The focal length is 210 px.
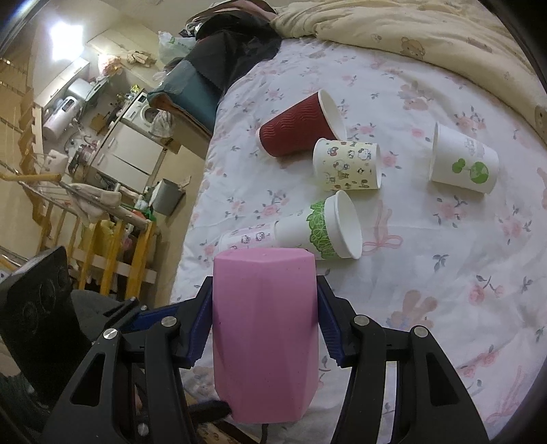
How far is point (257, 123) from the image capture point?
429 millimetres

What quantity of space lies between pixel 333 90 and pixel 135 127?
273.3 centimetres

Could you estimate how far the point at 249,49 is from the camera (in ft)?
2.398

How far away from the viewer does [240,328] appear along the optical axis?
8.4 cm

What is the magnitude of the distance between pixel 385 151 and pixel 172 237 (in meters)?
1.494

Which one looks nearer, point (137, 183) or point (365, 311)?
point (365, 311)

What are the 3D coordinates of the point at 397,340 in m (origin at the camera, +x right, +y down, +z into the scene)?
(0.054, 0.046, 0.064)

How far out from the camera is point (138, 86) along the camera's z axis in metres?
2.087

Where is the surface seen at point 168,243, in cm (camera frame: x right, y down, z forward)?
(-72.8, 12.3, 146.6)

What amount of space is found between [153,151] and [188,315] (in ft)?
9.480

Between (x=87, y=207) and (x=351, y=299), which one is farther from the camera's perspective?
(x=87, y=207)

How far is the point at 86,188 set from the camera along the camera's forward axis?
1.018m

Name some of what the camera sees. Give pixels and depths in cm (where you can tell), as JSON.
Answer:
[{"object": "cartoon-print cup", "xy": [347, 164], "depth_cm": 20.6}, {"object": "green-band cup", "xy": [325, 227]}, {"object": "red ribbed cup", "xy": [297, 128], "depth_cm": 26.5}, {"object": "pink faceted cup", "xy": [265, 328], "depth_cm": 8.3}, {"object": "green-tree cup", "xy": [463, 164]}]

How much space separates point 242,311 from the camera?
0.278 feet

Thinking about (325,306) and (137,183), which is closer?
(325,306)

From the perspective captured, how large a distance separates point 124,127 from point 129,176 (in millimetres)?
691

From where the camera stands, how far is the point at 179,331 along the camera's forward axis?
7.4cm

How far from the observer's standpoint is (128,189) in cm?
207.9
